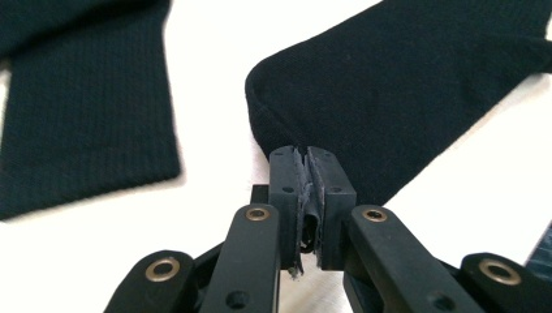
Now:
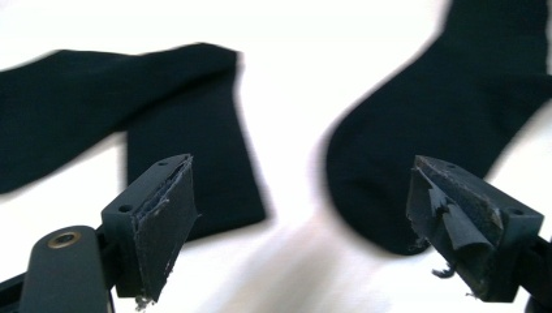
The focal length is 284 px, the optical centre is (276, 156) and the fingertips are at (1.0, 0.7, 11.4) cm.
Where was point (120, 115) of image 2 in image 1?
[7, 44]
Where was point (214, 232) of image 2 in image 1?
[113, 190]
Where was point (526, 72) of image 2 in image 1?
[518, 34]
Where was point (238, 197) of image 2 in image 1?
[145, 150]
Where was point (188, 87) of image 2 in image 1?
[102, 17]
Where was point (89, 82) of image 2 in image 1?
out of view
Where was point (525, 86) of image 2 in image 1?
[512, 51]
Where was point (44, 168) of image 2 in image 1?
out of view
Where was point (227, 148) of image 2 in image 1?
[140, 91]
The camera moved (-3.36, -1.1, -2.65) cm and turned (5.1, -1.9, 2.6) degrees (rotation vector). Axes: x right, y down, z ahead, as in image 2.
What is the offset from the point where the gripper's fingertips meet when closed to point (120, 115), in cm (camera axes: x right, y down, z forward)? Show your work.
In image 1: (7, 44)
Lens distortion: small
Without the rotation = (7, 44) rotated by (-5.1, 1.9, -2.6) degrees = (27, 86)
Disparity in x = 27 - 120 = -93 px
Pixels from centre = 27 - 276 = -249 px
Depth = (focal length · move right - pixels from centre · move ahead) / disparity = (284 · (-3.36) - (-249) · (-2.65)) / (-93) = (-954.24 - 659.85) / (-93) = -1614.09 / (-93) = 17.4 cm
Right of the camera = (x - centre x) · depth / focal length = (120 - 276) · 17.4 / 284 = -9.6 cm
Down from the camera = (y - centre y) · depth / focal length = (115 - 156) · 17.4 / 284 = -2.5 cm
Offset = (right, down, depth) - fingertips = (-9.6, -2.5, 17.4) - (1.0, 0.7, 11.4) = (-10.6, -3.2, 6.0) cm
Between the fingers? no
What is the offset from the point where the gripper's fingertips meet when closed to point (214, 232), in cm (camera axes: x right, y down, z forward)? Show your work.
In image 1: (113, 190)
Lens distortion: small
Without the rotation = (113, 190) rotated by (-5.1, 1.9, -2.6) degrees = (125, 222)
Disparity in x = 125 - 214 = -89 px
Pixels from centre = 125 - 276 = -151 px
Depth = (focal length · move right - pixels from centre · move ahead) / disparity = (284 · (-3.36) - (-151) · (-2.65)) / (-89) = (-954.24 - 400.15) / (-89) = -1354.39 / (-89) = 15.2 cm
Right of the camera = (x - centre x) · depth / focal length = (214 - 276) · 15.2 / 284 = -3.3 cm
Down from the camera = (y - centre y) · depth / focal length = (232 - 156) · 15.2 / 284 = 4.1 cm
Offset = (right, down, depth) - fingertips = (-3.3, 4.1, 15.2) - (1.0, 0.7, 11.4) = (-4.3, 3.4, 3.8) cm
Between the fingers? no
